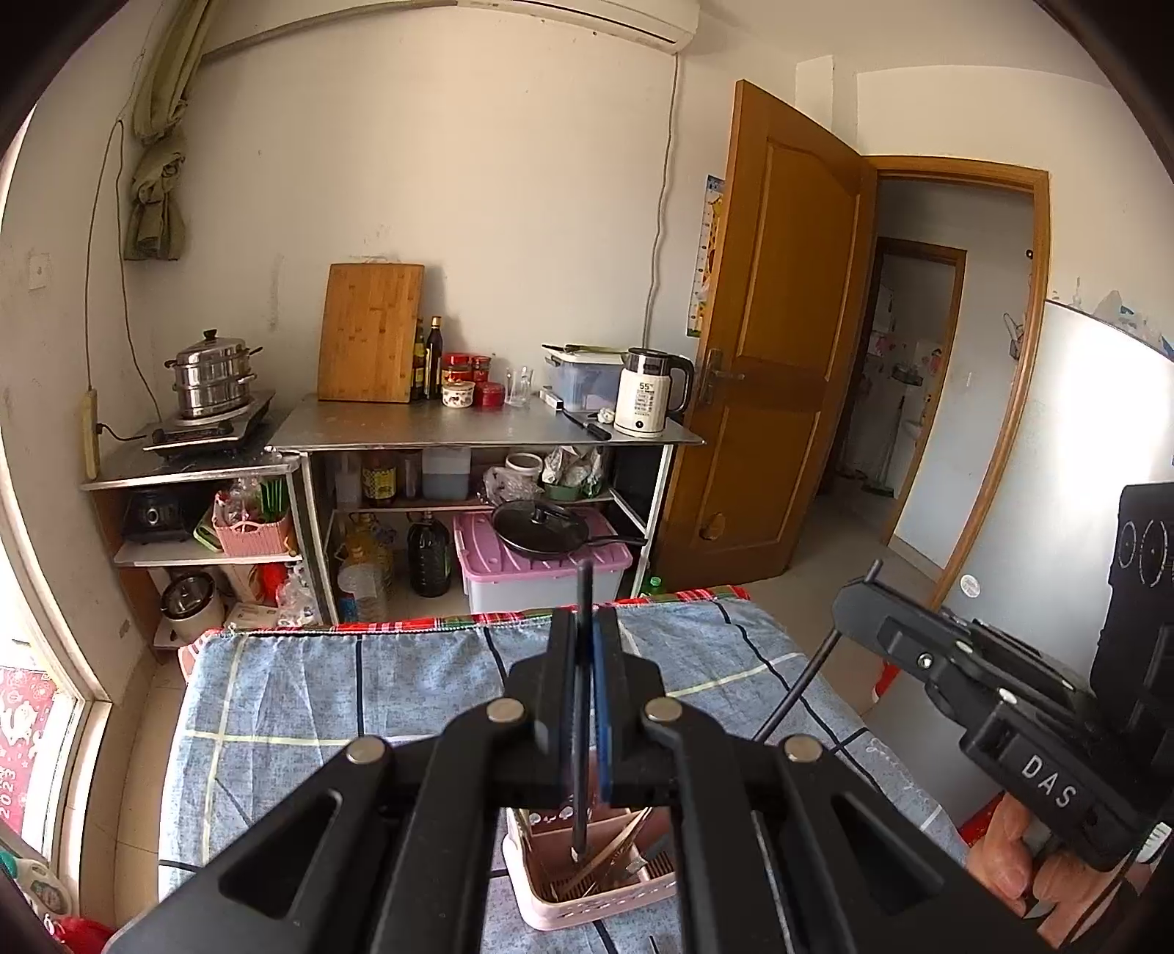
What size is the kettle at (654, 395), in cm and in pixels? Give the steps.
Physical size ≈ 23.6 cm
Opposite edges: (649, 434), (660, 351)
Size in the image = √((660 - 649)² + (434 - 351)²) = 84 px
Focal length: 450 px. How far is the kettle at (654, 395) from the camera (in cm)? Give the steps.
Depth = focal length · physical size / size in the image = 450 · 23.6 / 84 = 126.4 cm
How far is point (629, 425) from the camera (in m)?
1.25
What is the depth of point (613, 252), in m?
1.41
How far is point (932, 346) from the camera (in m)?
2.52
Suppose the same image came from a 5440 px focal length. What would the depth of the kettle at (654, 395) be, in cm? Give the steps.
Depth = focal length · physical size / size in the image = 5440 · 23.6 / 84 = 1528.4 cm
